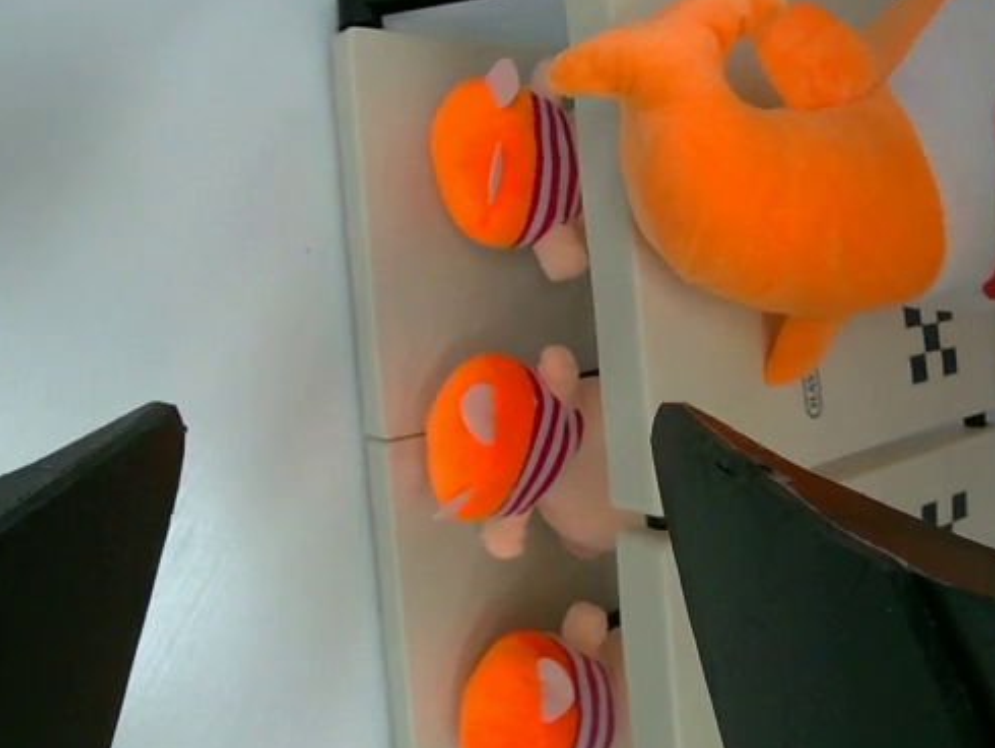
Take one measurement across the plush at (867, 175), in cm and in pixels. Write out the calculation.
Real span: about 10.0 cm
Endpoints: (808, 3), (913, 306)
Span in pixels = sqrt((913 - 808)^2 + (306 - 3)^2) = 321 px
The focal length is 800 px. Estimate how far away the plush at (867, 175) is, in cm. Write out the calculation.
Depth = focal length * real span / span in pixels = 800 * 10.0 / 321 = 24.9 cm
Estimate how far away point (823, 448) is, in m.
0.31
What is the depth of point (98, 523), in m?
0.11
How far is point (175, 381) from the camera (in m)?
0.41
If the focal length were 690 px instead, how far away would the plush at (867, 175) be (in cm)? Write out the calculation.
Depth = focal length * real span / span in pixels = 690 * 10.0 / 321 = 21.5 cm
